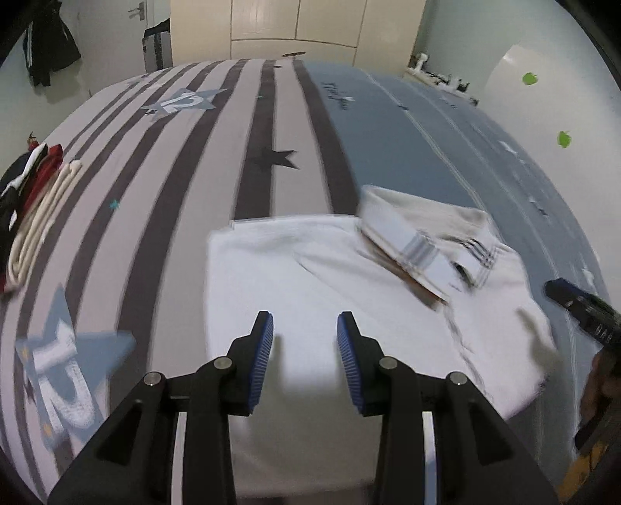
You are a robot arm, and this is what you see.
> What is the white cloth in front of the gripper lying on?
A striped bedspread
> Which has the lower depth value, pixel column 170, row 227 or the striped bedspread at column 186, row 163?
pixel column 170, row 227
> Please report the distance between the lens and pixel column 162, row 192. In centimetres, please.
24.8 centimeters
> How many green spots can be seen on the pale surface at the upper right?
Two
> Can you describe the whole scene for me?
A black two-fingered gripper points at a white garment, partly folded, on a bed with a grey, white and blue cover decorated with stripes and stars. A pile of folded clothes sits at the left edge, and cream cabinets stand beyond the far end of the bed. A dark jacket hangs near a door at the upper left, and part of another black device shows at the right.
